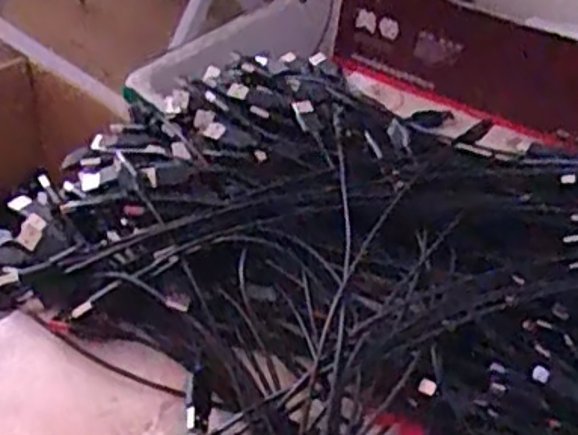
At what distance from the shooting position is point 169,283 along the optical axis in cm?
46.8

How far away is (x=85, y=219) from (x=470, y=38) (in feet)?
1.02

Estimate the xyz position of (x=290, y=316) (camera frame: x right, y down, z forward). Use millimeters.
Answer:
(1, 54, 471)

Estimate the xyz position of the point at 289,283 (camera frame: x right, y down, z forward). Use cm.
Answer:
(0.0, 3.5, 47.0)

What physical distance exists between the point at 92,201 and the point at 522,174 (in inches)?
9.93

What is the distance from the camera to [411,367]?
0.43 meters

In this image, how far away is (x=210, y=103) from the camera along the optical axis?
56.2 cm

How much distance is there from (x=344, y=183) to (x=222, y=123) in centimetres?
9.4

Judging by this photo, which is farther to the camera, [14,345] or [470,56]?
[470,56]

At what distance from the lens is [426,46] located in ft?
2.12

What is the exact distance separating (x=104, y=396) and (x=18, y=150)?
687 mm

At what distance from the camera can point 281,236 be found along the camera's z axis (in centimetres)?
47.3

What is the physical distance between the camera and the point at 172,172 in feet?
1.68

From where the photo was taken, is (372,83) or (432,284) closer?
(432,284)

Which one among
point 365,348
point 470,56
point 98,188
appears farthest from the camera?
point 470,56

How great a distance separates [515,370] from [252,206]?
16.5 centimetres

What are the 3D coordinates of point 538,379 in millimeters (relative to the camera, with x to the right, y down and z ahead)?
(124, 81, 436)

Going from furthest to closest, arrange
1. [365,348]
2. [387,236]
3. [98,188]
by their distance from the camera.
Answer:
[98,188], [387,236], [365,348]

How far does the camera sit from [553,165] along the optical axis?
0.50m

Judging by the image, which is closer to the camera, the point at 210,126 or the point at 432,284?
the point at 432,284

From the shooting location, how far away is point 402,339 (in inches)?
16.98

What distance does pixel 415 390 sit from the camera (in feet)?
1.42

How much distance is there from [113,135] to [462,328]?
0.901 ft
